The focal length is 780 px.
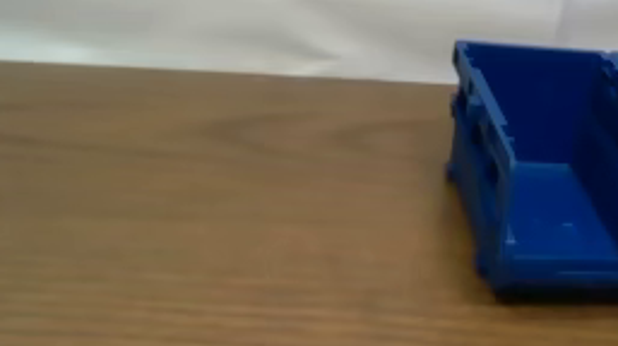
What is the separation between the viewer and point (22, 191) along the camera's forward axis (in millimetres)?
463

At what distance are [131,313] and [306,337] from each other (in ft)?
0.272

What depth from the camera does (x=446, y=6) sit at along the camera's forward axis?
57.6 cm

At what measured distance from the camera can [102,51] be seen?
0.603 meters

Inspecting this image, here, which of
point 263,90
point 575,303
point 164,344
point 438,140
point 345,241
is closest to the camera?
point 164,344

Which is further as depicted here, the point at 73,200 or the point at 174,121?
the point at 174,121

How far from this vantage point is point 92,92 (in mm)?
579

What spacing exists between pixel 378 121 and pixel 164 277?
0.726 ft

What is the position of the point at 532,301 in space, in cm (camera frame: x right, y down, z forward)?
(11.5, 6.6, 38.6)

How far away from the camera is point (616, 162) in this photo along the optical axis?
1.404 ft

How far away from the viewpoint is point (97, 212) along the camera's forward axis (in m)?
0.446

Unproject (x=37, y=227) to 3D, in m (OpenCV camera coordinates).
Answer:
(-0.142, 0.029, 0.432)

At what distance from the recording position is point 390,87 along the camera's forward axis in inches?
24.04

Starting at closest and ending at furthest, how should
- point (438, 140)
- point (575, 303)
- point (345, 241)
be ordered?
point (575, 303), point (345, 241), point (438, 140)

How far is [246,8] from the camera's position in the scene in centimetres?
58.3

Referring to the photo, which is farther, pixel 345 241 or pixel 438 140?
pixel 438 140

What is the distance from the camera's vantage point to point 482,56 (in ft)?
1.543

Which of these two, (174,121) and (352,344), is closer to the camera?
(352,344)

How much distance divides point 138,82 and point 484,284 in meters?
0.318

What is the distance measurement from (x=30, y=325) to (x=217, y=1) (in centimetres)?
29.5

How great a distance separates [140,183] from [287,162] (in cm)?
9.1

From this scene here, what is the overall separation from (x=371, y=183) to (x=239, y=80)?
173mm

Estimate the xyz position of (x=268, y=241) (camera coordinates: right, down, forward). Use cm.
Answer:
(-2.1, 3.7, 42.8)
